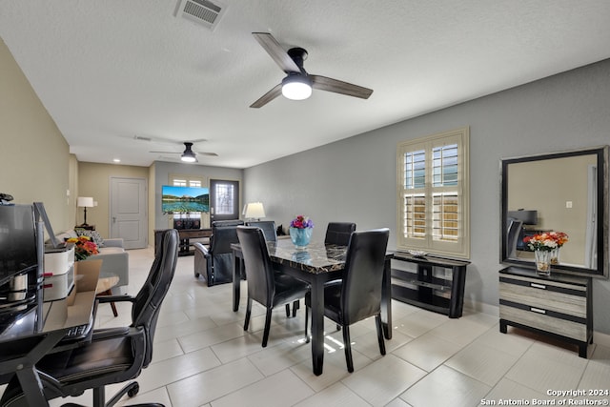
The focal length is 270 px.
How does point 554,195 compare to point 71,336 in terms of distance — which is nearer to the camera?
point 71,336

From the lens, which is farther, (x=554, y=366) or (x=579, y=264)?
(x=579, y=264)

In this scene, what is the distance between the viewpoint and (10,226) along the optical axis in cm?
140

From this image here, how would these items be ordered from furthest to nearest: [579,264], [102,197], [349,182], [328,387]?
[102,197] > [349,182] > [579,264] > [328,387]

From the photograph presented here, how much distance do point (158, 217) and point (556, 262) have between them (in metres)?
8.06

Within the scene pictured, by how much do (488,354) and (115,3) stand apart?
375 cm

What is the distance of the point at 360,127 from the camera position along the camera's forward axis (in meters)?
4.32

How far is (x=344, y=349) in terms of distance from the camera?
2176 millimetres

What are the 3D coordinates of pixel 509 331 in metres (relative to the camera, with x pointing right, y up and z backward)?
(2.03, -1.27, -2.66)

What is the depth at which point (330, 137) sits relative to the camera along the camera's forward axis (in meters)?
5.00

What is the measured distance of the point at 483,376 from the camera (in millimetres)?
1962

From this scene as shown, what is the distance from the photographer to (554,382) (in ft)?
6.18

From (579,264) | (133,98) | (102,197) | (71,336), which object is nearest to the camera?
(71,336)

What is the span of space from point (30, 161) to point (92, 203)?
16.3 ft

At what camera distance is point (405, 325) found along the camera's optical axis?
2812 millimetres

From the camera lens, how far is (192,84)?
278 cm

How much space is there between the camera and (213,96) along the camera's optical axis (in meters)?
3.10

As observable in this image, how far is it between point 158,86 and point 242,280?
3.09 m

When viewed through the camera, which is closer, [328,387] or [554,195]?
[328,387]

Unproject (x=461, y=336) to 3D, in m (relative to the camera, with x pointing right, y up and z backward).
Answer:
(1.49, -1.27, -2.55)

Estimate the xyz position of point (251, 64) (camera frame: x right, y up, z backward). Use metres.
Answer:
(-0.48, 1.25, -2.40)

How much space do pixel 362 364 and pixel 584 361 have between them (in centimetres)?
176

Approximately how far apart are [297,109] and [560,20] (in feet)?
8.26
